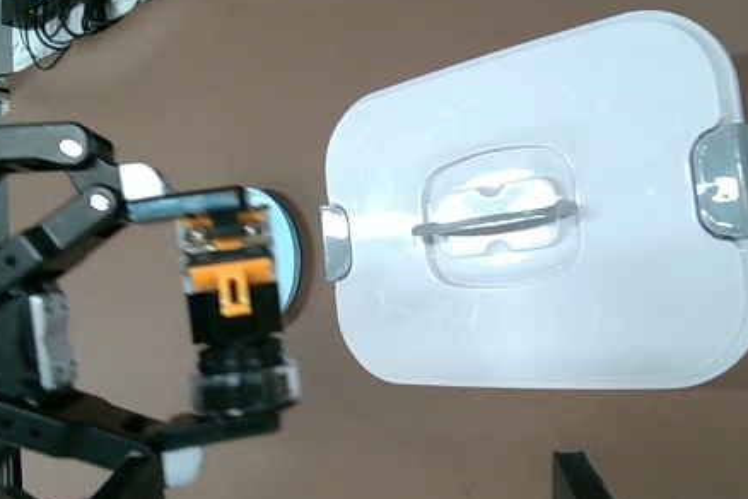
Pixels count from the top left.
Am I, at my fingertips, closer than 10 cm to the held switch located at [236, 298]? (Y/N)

Y

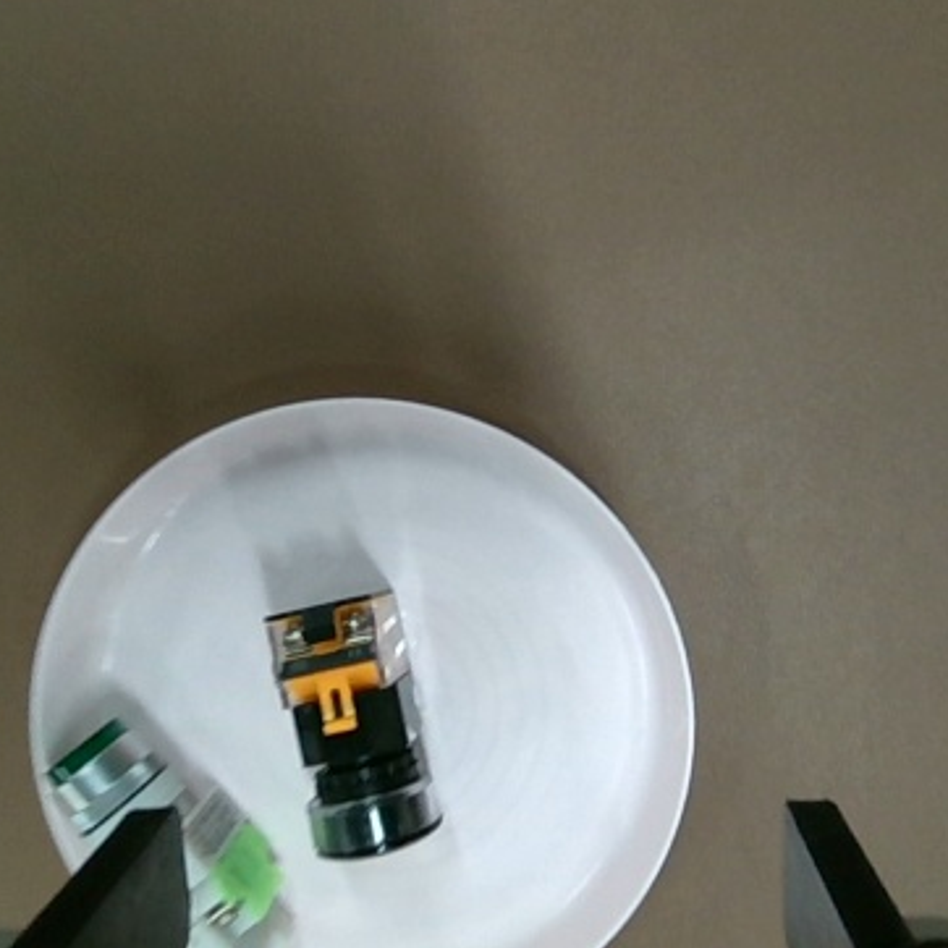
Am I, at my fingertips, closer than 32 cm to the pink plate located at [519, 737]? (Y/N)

Y

